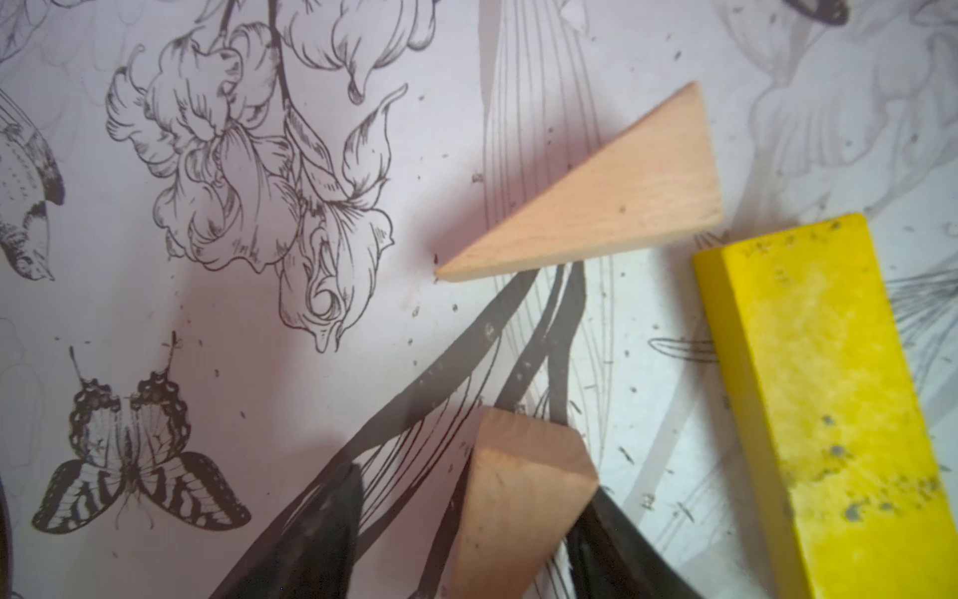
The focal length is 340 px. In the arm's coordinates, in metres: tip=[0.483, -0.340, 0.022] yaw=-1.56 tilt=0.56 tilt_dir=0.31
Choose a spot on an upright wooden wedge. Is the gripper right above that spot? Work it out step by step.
Upright wooden wedge: at (519, 493)
Going straight down, the gripper lands at: (463, 484)
Gap right in the image ≈ 0.016 m
Gap up in the image ≈ 0.009 m (measured parallel to the ground, though from here the point appears below the landing spot)
Image right, in the arm's axes = (cos(yaw), sin(yaw)) = (cos(-1.56), sin(-1.56)) = (0.011, -1.000)
Image up, in the arm's axes = (-sin(yaw), cos(yaw)) = (1.000, 0.011)
Move = gap right × image right + gap up × image up = 0.016 × (0.011, -1.000) + 0.009 × (1.000, 0.011) = (0.009, -0.016) m
Goal = tip + move = (0.483, -0.340) + (0.009, -0.016) = (0.492, -0.356) m
Distance to move = √(0.009² + (-0.016)²) = 0.018 m
Lined up (within 0.02 m)? 0.018 < 0.02, so yes
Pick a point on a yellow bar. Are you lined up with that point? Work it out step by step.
Yellow bar: at (830, 415)
Going straight down, the gripper lands at: (463, 484)
Gap right in the image ≈ 0.084 m
Gap up in the image ≈ 0.023 m
Image right, in the arm's axes = (cos(yaw), sin(yaw)) = (cos(-1.56), sin(-1.56)) = (0.011, -1.000)
Image up, in the arm's axes = (-sin(yaw), cos(yaw)) = (1.000, 0.011)
Move = gap right × image right + gap up × image up = 0.084 × (0.011, -1.000) + 0.023 × (1.000, 0.011) = (0.024, -0.084) m
Goal = tip + move = (0.483, -0.340) + (0.024, -0.084) = (0.507, -0.424) m
Distance to move = √(0.024² + (-0.084)²) = 0.087 m
Lined up (within 0.02 m)? 0.087 ≥ 0.02, so no
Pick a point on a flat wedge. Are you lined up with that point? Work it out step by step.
Flat wedge: at (611, 202)
Going straight down, the gripper lands at: (463, 484)
Gap right in the image ≈ 0.036 m
Gap up in the image ≈ 0.066 m
Image right, in the arm's axes = (cos(yaw), sin(yaw)) = (cos(-1.56), sin(-1.56)) = (0.011, -1.000)
Image up, in the arm's axes = (-sin(yaw), cos(yaw)) = (1.000, 0.011)
Move = gap right × image right + gap up × image up = 0.036 × (0.011, -1.000) + 0.066 × (1.000, 0.011) = (0.066, -0.035) m
Goal = tip + move = (0.483, -0.340) + (0.066, -0.035) = (0.549, -0.375) m
Distance to move = √(0.066² + (-0.035)²) = 0.075 m
Lined up (within 0.02 m)? 0.075 ≥ 0.02, so no
